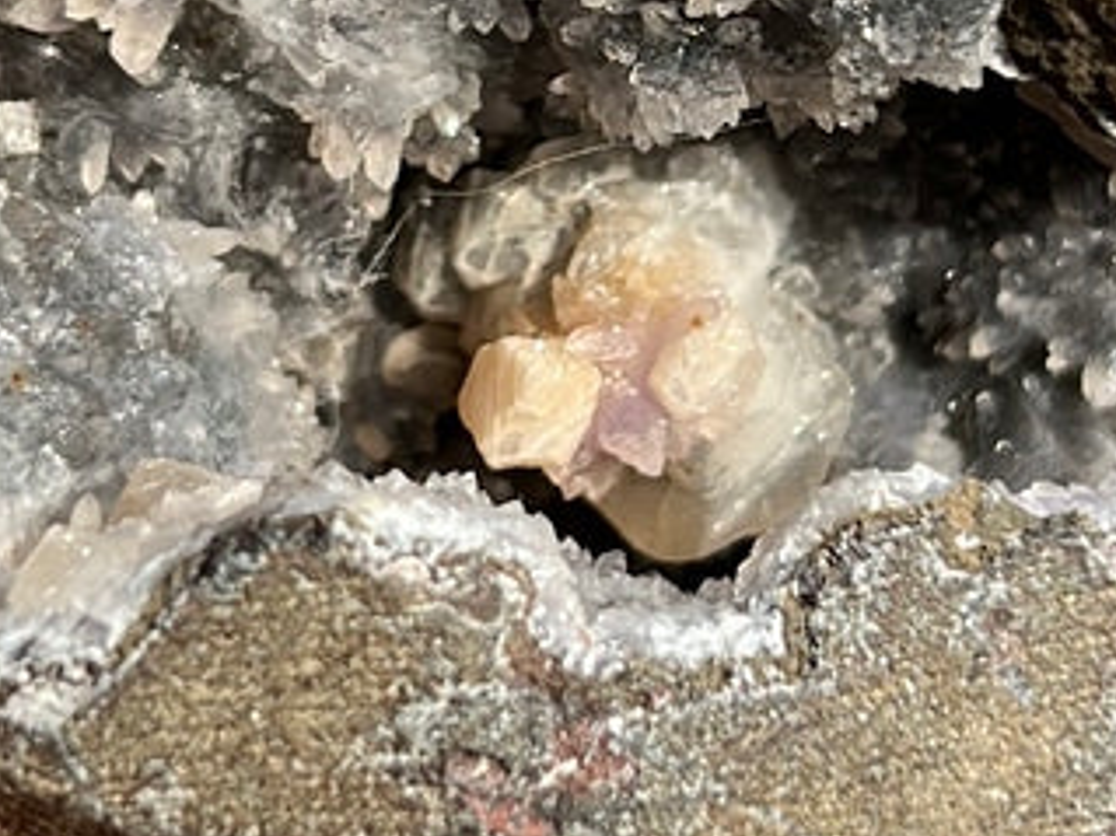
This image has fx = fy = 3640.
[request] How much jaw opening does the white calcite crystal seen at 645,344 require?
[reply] ~18 millimetres
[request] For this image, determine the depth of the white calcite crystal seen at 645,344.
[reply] ~148 millimetres
